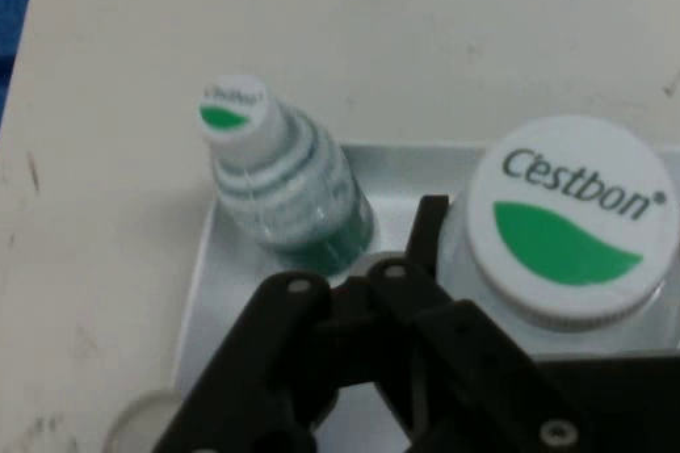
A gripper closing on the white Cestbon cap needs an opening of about 4.0cm.
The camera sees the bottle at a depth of 33.6cm.
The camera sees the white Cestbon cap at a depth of 14.5cm.
